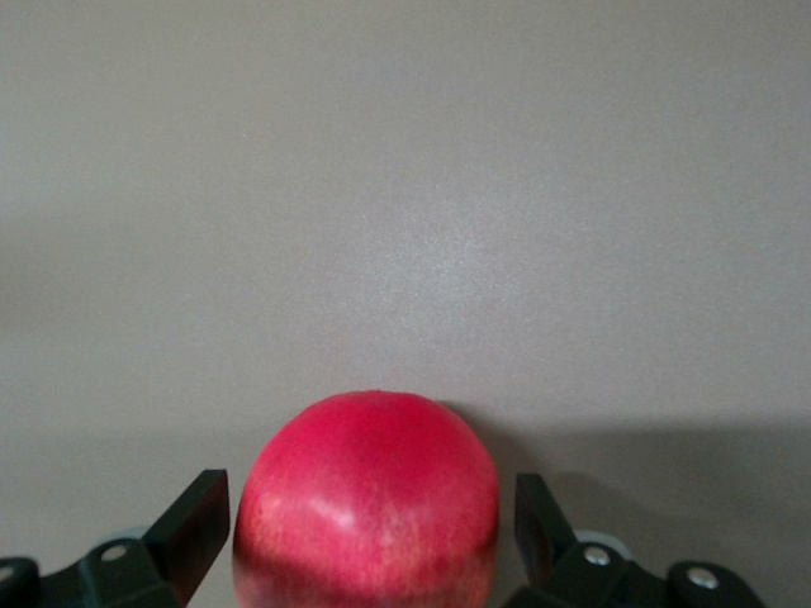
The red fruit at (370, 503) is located 5.4 cm from the end effector's fingertips.
